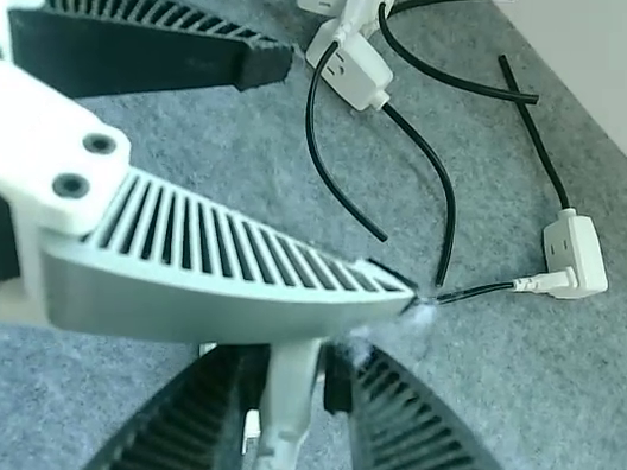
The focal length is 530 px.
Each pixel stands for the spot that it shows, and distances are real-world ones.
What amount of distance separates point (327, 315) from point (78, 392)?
0.167m

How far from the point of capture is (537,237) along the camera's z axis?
37.8cm

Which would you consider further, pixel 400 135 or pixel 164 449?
pixel 400 135

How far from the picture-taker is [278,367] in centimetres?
11.0

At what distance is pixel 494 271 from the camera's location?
35.0cm

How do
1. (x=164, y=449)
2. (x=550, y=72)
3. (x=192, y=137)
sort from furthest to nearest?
(x=550, y=72), (x=192, y=137), (x=164, y=449)

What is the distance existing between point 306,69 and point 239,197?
113 millimetres

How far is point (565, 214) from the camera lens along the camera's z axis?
371 millimetres

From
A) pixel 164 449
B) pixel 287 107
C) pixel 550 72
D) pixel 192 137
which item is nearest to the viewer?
pixel 164 449

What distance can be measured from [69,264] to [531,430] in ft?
0.982

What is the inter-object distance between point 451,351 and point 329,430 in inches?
3.58

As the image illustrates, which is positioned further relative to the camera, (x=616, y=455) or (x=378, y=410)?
(x=616, y=455)

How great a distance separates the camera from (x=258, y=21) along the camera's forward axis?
14.12 inches

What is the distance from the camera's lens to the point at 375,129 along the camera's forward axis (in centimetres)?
35.9

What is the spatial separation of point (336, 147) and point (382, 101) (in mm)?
48

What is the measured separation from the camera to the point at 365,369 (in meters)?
0.108

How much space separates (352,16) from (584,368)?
27.2cm

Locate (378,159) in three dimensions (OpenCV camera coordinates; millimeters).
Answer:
(42, -49, 349)

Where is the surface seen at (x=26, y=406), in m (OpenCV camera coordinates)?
(-0.116, 0.070, 0.222)

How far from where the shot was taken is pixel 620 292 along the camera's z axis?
389 millimetres

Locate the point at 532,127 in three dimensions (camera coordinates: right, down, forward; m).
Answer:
(0.174, -0.086, 0.421)

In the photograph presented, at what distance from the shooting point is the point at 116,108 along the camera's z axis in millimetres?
292

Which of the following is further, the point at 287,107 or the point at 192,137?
the point at 287,107
